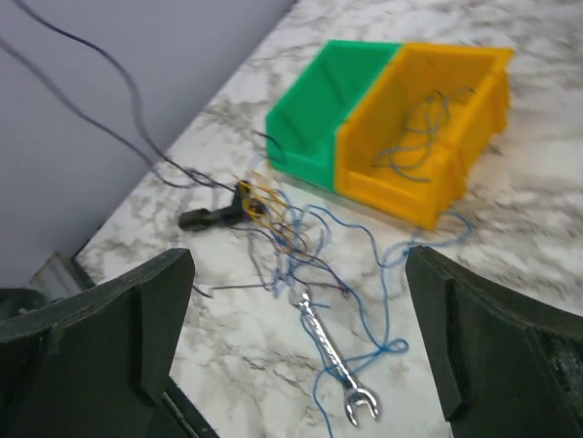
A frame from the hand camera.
Question: After a top-bottom mirror of this image, would the yellow bin @ (469, 74) sit in the right or left half?
(1) right
(2) left
Answer: 1

Question: To slide the yellow bin @ (469, 74) toward the centre of the photo, which side of it should I push, right or left?
(1) right
(2) left
Answer: 1

